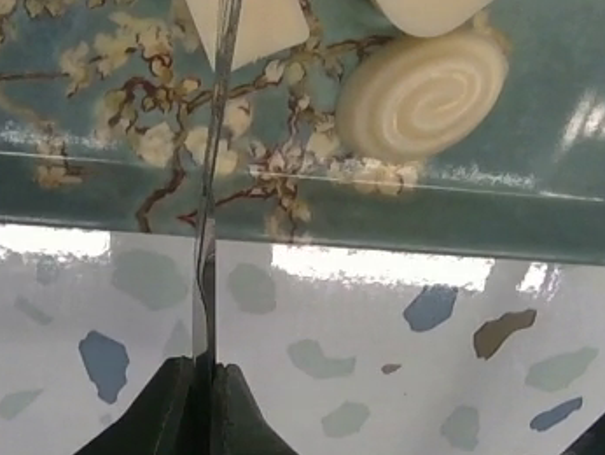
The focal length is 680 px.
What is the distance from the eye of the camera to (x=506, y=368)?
195mm

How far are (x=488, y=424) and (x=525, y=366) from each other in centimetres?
2.0

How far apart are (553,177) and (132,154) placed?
0.103m

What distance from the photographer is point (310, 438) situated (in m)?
0.098

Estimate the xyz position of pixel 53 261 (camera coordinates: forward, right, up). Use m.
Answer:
(0.168, -0.063, -0.009)

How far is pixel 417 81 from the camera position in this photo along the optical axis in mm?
148

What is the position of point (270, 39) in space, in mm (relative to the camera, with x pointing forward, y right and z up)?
(139, -7, 38)

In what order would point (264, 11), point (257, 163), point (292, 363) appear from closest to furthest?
point (264, 11)
point (257, 163)
point (292, 363)

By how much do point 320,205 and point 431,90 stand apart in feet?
0.116

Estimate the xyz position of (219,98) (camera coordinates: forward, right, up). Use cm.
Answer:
(15.4, -1.9, 2.9)

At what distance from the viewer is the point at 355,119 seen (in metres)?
0.154

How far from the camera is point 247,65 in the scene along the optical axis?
0.156m

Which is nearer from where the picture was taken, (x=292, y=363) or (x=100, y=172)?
(x=100, y=172)

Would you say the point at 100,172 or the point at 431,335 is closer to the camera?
the point at 100,172

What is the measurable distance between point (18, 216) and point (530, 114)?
0.397 feet

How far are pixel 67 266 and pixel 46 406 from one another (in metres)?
0.042

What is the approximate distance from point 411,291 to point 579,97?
62 mm

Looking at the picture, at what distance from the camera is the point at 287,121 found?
0.161 m

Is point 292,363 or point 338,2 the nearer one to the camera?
point 338,2

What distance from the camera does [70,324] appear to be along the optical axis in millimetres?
173

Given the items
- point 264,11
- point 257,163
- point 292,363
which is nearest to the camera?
point 264,11

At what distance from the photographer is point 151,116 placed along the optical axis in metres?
0.156

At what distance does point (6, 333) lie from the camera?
6.74 inches
